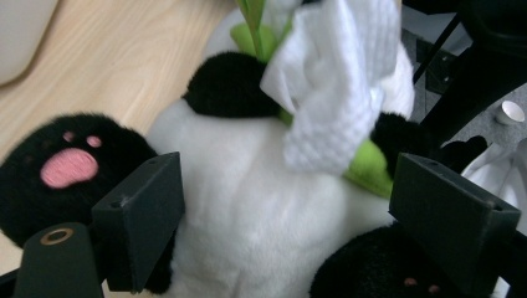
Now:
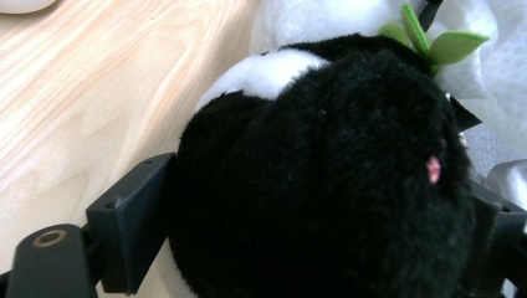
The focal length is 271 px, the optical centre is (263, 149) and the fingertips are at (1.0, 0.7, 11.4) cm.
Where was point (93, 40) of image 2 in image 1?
[61, 94]
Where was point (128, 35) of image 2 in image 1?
[91, 83]
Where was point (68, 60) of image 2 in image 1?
[40, 115]
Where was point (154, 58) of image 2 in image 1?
[115, 99]
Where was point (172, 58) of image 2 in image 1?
[130, 96]
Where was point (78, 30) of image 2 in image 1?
[47, 89]
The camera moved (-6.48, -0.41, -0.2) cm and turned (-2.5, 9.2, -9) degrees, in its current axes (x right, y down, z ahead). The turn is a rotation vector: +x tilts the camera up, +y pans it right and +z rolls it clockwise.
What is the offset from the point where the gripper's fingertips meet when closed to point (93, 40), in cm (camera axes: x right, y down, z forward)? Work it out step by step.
In image 1: (61, 94)
Lens distortion: small
Corrected for the turn = (61, 94) rotated by (2.5, -9.2, 9) degrees = (-5, 32)
Parallax in x = -5 - 93 = -98 px
Pixels from centre = -5 - 263 = -268 px
Depth = (focal length * move right - pixels from centre * move ahead) / parallax = (271 * (-6.48) - (-268) * (-0.2)) / (-98) = (-1756.08 - 53.6) / (-98) = -1809.68 / (-98) = 18.5 cm
Right of the camera: about -11.7 cm
Down from the camera: about -7.6 cm
From the fingertips = (right, down, depth) - fingertips = (-11.7, -7.6, 18.5) - (1.0, 0.7, 11.4) = (-12.7, -8.3, 7.1) cm
Is that point where the fingertips would close? no
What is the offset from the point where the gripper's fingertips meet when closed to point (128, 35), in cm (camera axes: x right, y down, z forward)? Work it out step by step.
In image 1: (91, 83)
Lens distortion: small
Corrected for the turn = (91, 83) rotated by (2.5, -9.2, 9) degrees = (35, 27)
Parallax in x = 35 - 128 = -93 px
Pixels from centre = 35 - 263 = -228 px
Depth = (focal length * move right - pixels from centre * move ahead) / parallax = (271 * (-6.48) - (-228) * (-0.2)) / (-93) = (-1756.08 - 45.6) / (-93) = -1801.68 / (-93) = 19.4 cm
Right of the camera = (x - centre x) * depth / focal length = (128 - 263) * 19.4 / 271 = -9.7 cm
Down from the camera = (y - centre y) * depth / focal length = (35 - 149) * 19.4 / 271 = -8.2 cm
From the fingertips = (right, down, depth) - fingertips = (-9.7, -8.2, 19.4) - (1.0, 0.7, 11.4) = (-10.7, -8.9, 8.0) cm
Is that point where the fingertips would close? no
